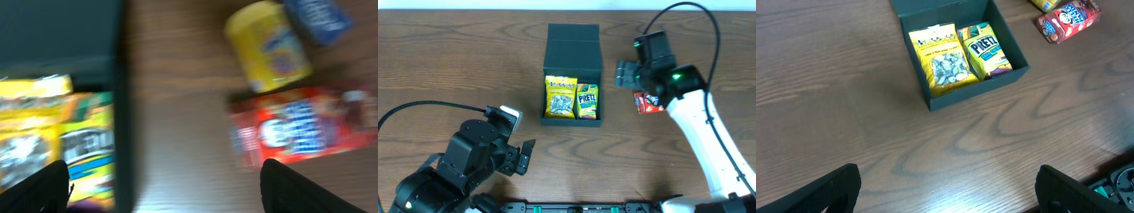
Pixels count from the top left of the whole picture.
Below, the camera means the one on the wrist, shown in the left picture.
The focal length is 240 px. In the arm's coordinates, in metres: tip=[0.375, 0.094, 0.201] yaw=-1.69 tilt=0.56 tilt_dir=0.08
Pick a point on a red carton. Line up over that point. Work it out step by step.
Red carton: at (310, 125)
Where the gripper would land: (181, 138)
Error right in the image ≈ 0.137 m
Error up in the image ≈ 0.018 m
Image right, in the arm's axes = (cos(yaw), sin(yaw)) = (cos(-1.69), sin(-1.69)) = (-0.119, -0.993)
Image up, in the arm's axes = (-sin(yaw), cos(yaw)) = (0.993, -0.119)
Move = error right × image right + error up × image up = 0.137 × (-0.119, -0.993) + 0.018 × (0.993, -0.119) = (0.002, -0.138) m
New position = tip + move = (0.375, 0.094) + (0.002, -0.138) = (0.377, -0.044) m
Distance to move = √(0.002² + (-0.138)²) = 0.138 m
Lined up to begin with (within 0.02 m)? 0.138 ≥ 0.02, so no
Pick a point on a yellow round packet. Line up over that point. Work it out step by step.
Yellow round packet: at (267, 41)
Where the gripper would land: (181, 138)
Error right in the image ≈ 0.093 m
Error up in the image ≈ 0.106 m
Image right, in the arm's axes = (cos(yaw), sin(yaw)) = (cos(-1.69), sin(-1.69)) = (-0.119, -0.993)
Image up, in the arm's axes = (-sin(yaw), cos(yaw)) = (0.993, -0.119)
Move = error right × image right + error up × image up = 0.093 × (-0.119, -0.993) + 0.106 × (0.993, -0.119) = (0.094, -0.105) m
New position = tip + move = (0.375, 0.094) + (0.094, -0.105) = (0.469, -0.011) m
Distance to move = √(0.094² + (-0.105)²) = 0.141 m
Lined up to begin with (within 0.02 m)? 0.141 ≥ 0.02, so no
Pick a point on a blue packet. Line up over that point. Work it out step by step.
Blue packet: at (315, 10)
Where the gripper would land: (181, 138)
Error right in the image ≈ 0.158 m
Error up in the image ≈ 0.151 m
Image right, in the arm's axes = (cos(yaw), sin(yaw)) = (cos(-1.69), sin(-1.69)) = (-0.119, -0.993)
Image up, in the arm's axes = (-sin(yaw), cos(yaw)) = (0.993, -0.119)
Move = error right × image right + error up × image up = 0.158 × (-0.119, -0.993) + 0.151 × (0.993, -0.119) = (0.131, -0.175) m
New position = tip + move = (0.375, 0.094) + (0.131, -0.175) = (0.506, -0.081) m
Distance to move = √(0.131² + (-0.175)²) = 0.219 m
Lined up to begin with (within 0.02 m)? 0.219 ≥ 0.02, so no
